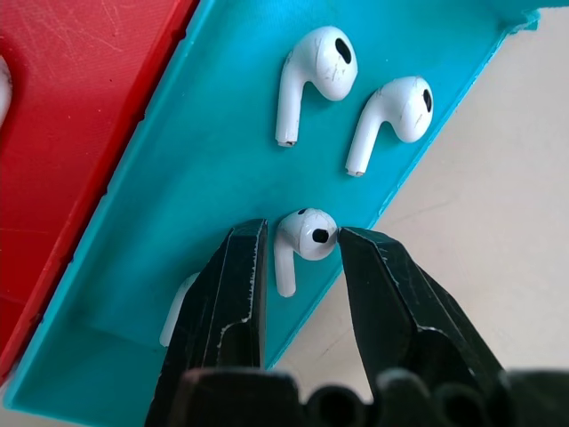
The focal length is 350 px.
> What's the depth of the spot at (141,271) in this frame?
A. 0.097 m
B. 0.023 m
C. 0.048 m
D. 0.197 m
A.
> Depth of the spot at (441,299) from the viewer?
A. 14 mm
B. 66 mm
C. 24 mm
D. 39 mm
B.
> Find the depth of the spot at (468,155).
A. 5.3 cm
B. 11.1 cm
B.
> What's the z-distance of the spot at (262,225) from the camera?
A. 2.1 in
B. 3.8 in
B.
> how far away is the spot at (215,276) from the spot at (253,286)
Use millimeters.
8 mm
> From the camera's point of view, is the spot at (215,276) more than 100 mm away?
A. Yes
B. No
B.
